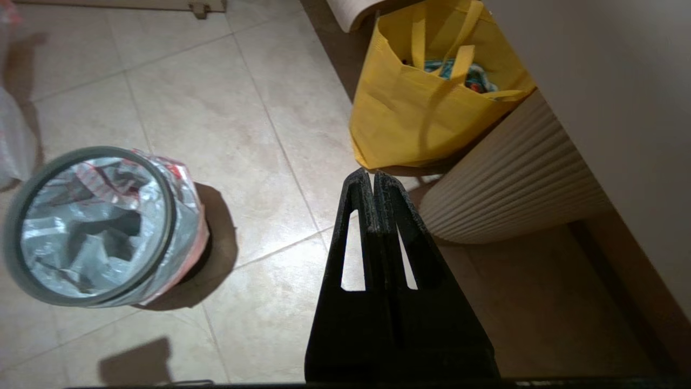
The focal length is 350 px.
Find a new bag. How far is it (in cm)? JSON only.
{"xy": [92, 216], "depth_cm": 62.7}
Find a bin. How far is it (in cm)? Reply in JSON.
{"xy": [17, 227], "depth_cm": 54.1}
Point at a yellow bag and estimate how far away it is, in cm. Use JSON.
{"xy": [427, 102], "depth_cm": 59.4}
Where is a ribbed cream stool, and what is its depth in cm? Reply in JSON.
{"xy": [513, 183], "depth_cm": 42.9}
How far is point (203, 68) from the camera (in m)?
0.912
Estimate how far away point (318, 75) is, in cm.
92.5
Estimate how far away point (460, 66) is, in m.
0.555
